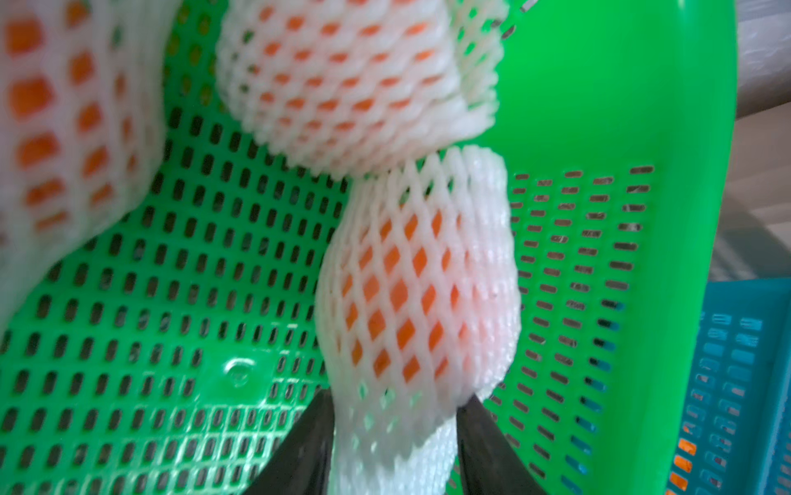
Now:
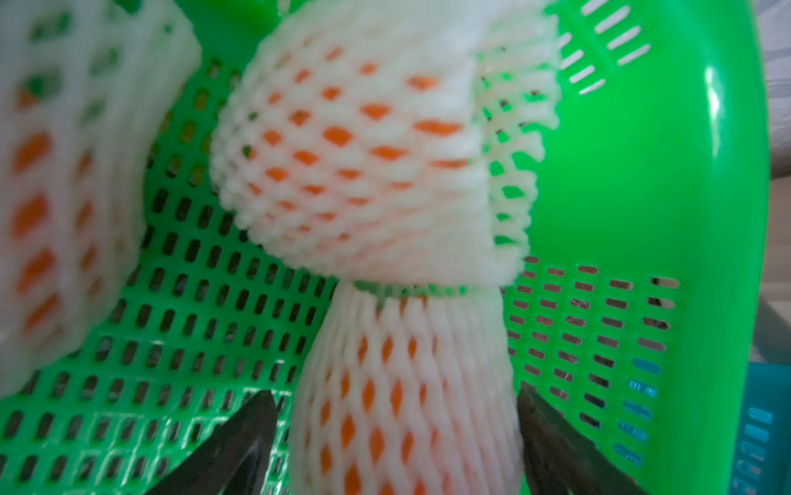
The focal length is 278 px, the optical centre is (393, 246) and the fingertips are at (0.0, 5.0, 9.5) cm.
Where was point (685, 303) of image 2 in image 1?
[660, 183]
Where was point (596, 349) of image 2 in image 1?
[580, 243]
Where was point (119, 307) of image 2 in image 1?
[148, 212]
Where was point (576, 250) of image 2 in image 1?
[561, 158]
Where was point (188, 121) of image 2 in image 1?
[194, 45]
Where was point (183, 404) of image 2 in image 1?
[209, 302]
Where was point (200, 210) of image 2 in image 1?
[211, 127]
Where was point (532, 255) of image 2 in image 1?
[521, 171]
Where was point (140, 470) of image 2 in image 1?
[179, 358]
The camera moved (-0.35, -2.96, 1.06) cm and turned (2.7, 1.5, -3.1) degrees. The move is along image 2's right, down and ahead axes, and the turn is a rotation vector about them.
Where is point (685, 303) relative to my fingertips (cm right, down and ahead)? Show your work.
Match in image 1: (660, 183)
Lens distortion: small
Without the rotation = (660, 183) rotated by (-2.7, -1.5, 3.1) degrees = (647, 212)
Disparity in y = 212 − 303 = -91 px
Pixels from centre = 212 − 246 = -34 px
Depth = (focal length × move down − pixels from centre × move ahead) / disparity = (278 × (-2.96) − (-34) × 1.06) / (-91) = (-822.88 − (-36.04)) / (-91) = -786.84 / (-91) = 8.6 cm
Right of the camera = (x − centre x) × depth / focal length = (685 − 393) × 8.6 / 278 = 9.0 cm
Down from the camera = (y − centre y) × depth / focal length = (303 − 246) × 8.6 / 278 = 1.8 cm
From the fingertips = (right, down, depth) − fingertips = (9.0, 1.8, 8.6) − (0.0, 5.0, 9.5) = (9.0, -3.2, -0.9) cm
Is that point where the fingertips would close? no
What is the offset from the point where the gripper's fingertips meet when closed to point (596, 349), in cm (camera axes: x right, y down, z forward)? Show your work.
Match in image 1: (580, 243)
Lens distortion: small
Without the rotation = (580, 243) rotated by (-2.7, -1.5, 3.1) degrees = (569, 266)
Disparity in y = 266 − 349 = -83 px
Pixels from centre = 266 − 246 = 20 px
Depth = (focal length × move down − pixels from centre × move ahead) / disparity = (278 × (-2.96) − 20 × 1.06) / (-83) = (-822.88 − 21.2) / (-83) = -844.08 / (-83) = 10.2 cm
Right of the camera ≈ 7.5 cm
Down from the camera ≈ 3.6 cm
From the fingertips = (right, down, depth) − fingertips = (7.5, 3.6, 10.2) − (0.0, 5.0, 9.5) = (7.5, -1.4, 0.7) cm
Is that point where the fingertips would close? no
